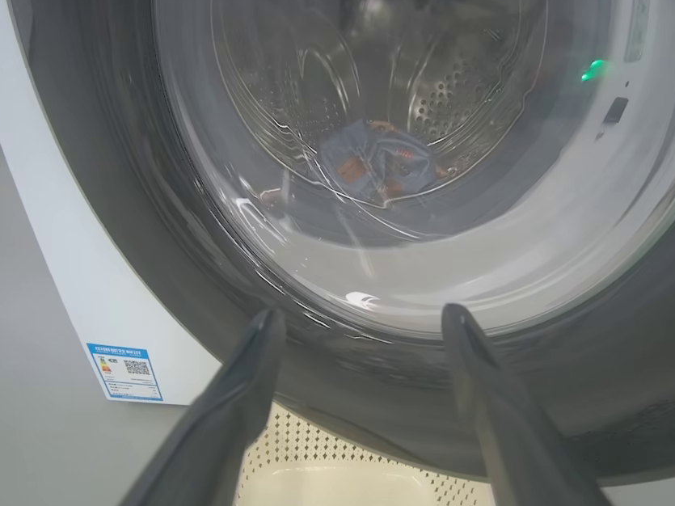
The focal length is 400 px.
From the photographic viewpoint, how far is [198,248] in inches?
12.94

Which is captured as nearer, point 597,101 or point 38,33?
point 38,33

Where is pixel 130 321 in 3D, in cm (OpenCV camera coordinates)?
(-21.0, 7.0, 41.8)

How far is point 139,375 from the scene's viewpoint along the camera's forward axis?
47.4 centimetres

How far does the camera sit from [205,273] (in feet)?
1.101

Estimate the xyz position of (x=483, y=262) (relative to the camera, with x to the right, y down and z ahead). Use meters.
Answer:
(0.145, 0.010, 0.378)

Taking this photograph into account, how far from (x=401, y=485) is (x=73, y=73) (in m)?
0.518

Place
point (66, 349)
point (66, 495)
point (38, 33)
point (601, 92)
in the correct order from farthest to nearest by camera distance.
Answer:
point (66, 349) > point (66, 495) > point (601, 92) > point (38, 33)

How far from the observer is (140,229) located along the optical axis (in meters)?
0.316

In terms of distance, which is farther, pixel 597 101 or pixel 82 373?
pixel 82 373

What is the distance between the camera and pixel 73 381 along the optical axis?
1.825ft

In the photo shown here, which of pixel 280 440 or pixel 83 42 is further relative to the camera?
pixel 280 440

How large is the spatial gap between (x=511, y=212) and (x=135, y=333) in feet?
1.314

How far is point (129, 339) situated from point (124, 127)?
0.816ft

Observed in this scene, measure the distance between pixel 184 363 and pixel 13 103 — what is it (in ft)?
0.965

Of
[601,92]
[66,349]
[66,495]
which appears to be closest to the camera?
[601,92]

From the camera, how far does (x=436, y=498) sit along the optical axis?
0.461 m

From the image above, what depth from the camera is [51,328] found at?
61.4 cm

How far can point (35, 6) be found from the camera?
0.683 ft

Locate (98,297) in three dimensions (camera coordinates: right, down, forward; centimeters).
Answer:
(-23.1, 4.4, 39.9)

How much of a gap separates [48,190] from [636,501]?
2.435 ft

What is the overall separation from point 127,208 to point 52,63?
0.109 meters

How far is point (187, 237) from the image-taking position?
1.068 ft
